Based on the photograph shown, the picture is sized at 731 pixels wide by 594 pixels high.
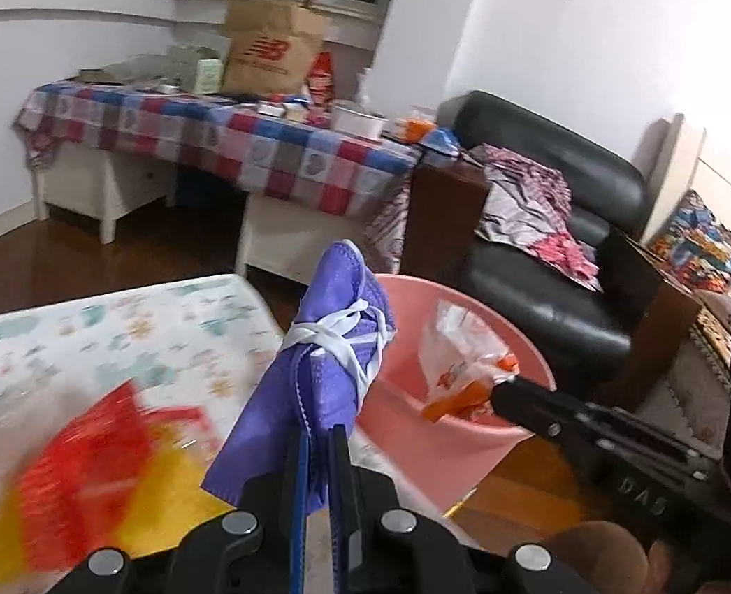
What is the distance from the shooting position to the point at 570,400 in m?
0.187

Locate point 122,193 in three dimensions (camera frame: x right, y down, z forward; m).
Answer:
(-0.822, -0.375, 1.286)

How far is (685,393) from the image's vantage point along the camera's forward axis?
0.962 metres

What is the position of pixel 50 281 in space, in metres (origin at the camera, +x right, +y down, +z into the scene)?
(-0.932, -0.067, 1.038)

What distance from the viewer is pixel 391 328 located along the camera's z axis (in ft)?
0.541

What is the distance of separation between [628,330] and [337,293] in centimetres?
118.1

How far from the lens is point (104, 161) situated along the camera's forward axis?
115.0 centimetres

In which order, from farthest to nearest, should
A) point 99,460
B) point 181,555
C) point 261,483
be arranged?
point 99,460
point 261,483
point 181,555

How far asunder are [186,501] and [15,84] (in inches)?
60.48

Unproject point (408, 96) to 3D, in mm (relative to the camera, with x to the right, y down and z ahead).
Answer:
(174, -748, 1486)

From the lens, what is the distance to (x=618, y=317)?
1104 mm

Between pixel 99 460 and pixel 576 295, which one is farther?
pixel 576 295

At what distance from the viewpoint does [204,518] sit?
17.3 cm

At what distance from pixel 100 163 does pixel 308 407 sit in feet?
4.607

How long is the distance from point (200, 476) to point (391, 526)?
0.483 ft

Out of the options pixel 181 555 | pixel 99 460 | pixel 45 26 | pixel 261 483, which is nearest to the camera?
pixel 181 555

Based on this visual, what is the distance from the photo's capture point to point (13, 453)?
14.9 cm

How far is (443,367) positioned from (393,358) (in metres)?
0.264

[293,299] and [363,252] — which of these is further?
[293,299]

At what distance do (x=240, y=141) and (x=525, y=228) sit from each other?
849 millimetres

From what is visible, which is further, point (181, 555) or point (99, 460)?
point (99, 460)

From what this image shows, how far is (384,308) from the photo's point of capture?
167mm

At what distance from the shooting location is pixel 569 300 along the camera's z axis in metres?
1.076
